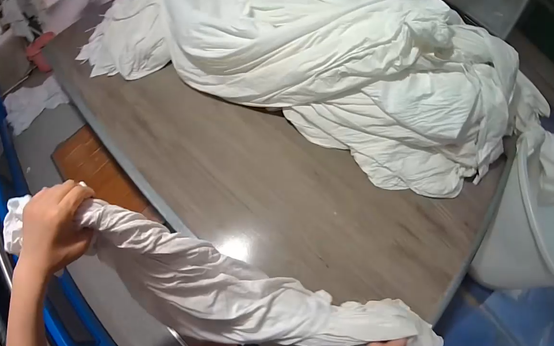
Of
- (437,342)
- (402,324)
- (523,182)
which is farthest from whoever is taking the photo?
(523,182)

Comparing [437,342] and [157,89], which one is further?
[157,89]

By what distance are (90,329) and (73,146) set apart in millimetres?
1183

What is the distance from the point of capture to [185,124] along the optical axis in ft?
3.387

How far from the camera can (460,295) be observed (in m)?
1.301

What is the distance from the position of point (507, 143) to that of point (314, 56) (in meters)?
1.123

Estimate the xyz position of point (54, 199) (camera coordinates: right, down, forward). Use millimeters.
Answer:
(-261, 22, 273)

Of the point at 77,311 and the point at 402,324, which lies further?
the point at 77,311

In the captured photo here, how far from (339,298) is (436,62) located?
30.84 inches

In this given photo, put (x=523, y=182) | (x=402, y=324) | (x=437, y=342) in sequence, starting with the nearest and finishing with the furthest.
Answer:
(x=402, y=324)
(x=437, y=342)
(x=523, y=182)

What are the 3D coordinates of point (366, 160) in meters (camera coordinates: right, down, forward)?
(0.309, -0.047, 0.996)

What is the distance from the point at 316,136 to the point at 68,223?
2.819 feet

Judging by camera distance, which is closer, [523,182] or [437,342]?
[437,342]

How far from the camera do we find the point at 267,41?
90.5 cm

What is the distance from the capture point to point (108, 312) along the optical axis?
45.08 inches

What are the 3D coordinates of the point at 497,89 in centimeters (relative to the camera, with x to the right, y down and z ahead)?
(77.9, -32.7, 80.6)

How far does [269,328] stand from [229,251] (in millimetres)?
333

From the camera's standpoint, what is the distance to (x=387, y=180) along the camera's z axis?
96.8 centimetres

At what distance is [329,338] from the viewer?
1.811 ft

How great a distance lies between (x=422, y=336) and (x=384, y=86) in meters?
0.757

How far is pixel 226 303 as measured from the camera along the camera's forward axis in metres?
0.501

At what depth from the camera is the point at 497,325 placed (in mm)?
1257

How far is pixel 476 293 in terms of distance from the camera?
4.327 feet
